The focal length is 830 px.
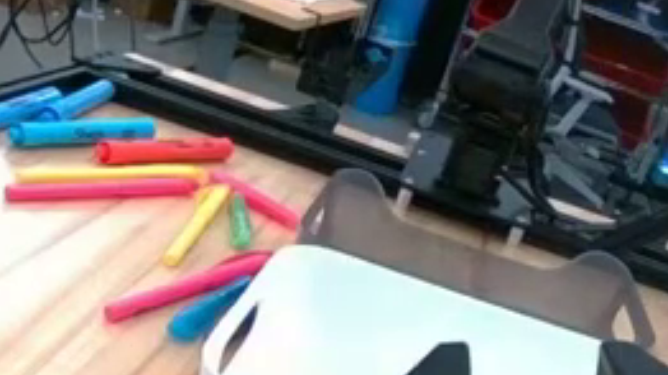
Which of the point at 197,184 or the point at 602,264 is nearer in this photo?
the point at 602,264

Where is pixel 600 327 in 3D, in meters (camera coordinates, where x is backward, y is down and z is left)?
(-0.504, 0.089, -0.170)

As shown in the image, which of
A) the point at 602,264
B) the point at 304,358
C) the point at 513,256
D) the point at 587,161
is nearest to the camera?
the point at 304,358

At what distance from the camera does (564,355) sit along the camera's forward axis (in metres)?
0.380

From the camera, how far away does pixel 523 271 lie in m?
0.530

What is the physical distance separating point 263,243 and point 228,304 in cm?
10.7

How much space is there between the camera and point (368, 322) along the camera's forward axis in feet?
1.222

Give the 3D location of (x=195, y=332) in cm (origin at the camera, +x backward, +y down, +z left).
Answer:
(-45.7, 7.9, 7.3)

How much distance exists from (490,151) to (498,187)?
38 mm

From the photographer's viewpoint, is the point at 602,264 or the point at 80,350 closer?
the point at 80,350

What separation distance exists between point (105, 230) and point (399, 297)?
0.764 ft

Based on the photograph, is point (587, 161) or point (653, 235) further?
point (587, 161)

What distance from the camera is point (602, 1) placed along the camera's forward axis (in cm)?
421.0

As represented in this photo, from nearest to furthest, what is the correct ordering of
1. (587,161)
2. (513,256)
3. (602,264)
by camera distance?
1. (602,264)
2. (513,256)
3. (587,161)

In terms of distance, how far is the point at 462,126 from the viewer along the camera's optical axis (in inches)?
29.13

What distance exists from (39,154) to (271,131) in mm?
223

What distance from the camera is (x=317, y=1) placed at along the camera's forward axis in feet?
7.384

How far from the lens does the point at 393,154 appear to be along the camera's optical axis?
82.5cm

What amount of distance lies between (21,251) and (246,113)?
1.161 feet

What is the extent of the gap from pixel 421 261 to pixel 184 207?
181 millimetres

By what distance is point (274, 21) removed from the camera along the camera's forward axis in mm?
1942

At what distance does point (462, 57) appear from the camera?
2.395ft

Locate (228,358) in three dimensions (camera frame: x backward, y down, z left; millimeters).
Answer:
(-321, 65, 39)
